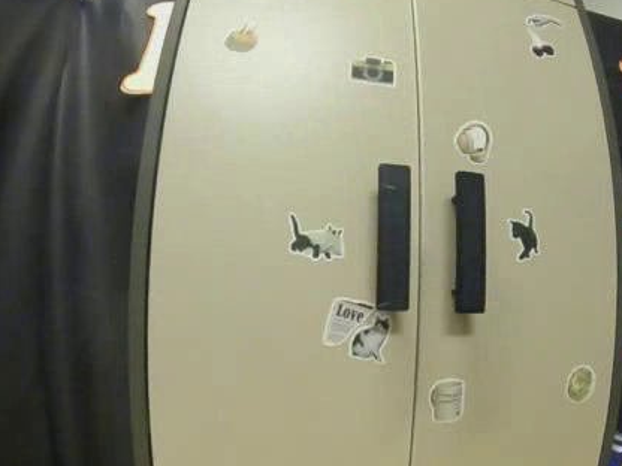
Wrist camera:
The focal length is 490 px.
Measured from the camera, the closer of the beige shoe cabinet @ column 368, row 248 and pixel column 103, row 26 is the beige shoe cabinet @ column 368, row 248.
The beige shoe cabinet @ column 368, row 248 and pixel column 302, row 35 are 25 cm apart.
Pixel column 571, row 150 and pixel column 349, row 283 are 30 cm apart.
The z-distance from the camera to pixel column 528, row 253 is 44 cm.
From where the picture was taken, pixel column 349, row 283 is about 41 cm away.
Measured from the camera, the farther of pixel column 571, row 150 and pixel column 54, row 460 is pixel column 54, row 460.
